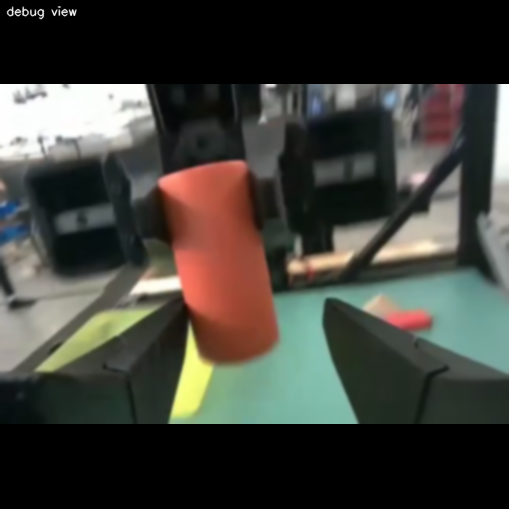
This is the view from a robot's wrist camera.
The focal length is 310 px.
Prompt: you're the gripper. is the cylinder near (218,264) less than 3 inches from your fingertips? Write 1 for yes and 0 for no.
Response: 1

